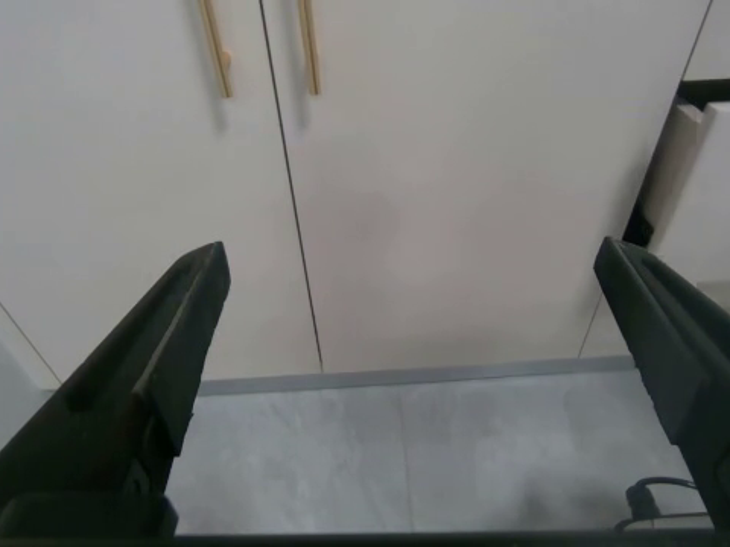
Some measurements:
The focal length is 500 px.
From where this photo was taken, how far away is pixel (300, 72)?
22.4 in.
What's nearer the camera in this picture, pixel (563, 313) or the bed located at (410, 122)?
Not in view.
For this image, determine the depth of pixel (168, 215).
27.0 in.
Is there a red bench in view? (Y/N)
N.
